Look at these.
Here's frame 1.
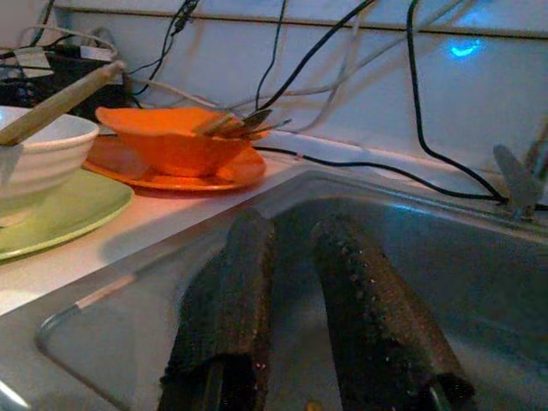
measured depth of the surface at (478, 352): 39.9 cm
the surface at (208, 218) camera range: 30.5 cm
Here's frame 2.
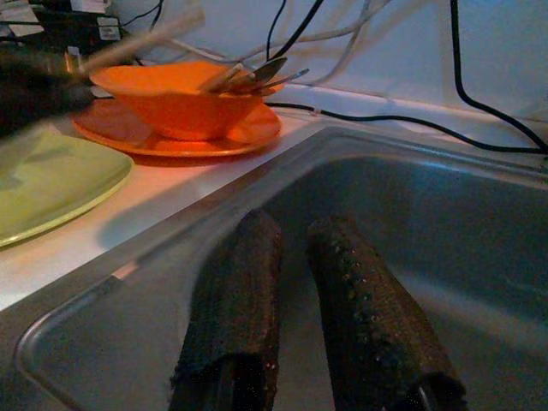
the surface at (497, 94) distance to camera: 39.0 cm
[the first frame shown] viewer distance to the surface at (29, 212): 25.0 cm
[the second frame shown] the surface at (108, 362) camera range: 13.1 cm
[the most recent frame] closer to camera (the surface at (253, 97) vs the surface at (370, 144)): the surface at (253, 97)
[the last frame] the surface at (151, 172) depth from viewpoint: 29.1 cm
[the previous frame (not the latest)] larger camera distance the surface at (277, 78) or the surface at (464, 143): the surface at (277, 78)
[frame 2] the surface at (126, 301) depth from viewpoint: 15.9 cm
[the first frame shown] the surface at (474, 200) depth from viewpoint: 43.7 cm
